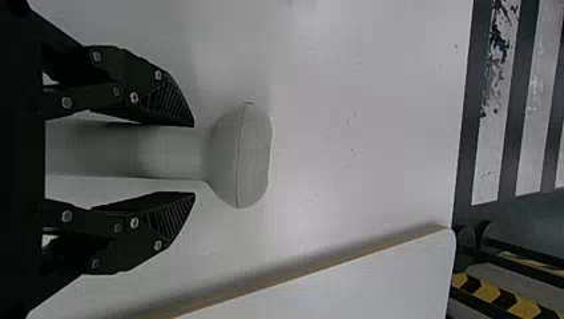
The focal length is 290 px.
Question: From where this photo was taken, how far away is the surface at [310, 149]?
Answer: Around 274 mm.

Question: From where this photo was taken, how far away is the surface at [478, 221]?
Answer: Around 2098 mm.

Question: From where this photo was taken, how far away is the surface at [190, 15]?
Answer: Around 205 mm.

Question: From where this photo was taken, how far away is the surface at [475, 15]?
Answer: Around 1786 mm.

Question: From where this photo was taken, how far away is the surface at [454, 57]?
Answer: Around 388 mm.

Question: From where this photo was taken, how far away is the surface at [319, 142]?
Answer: Around 279 mm.

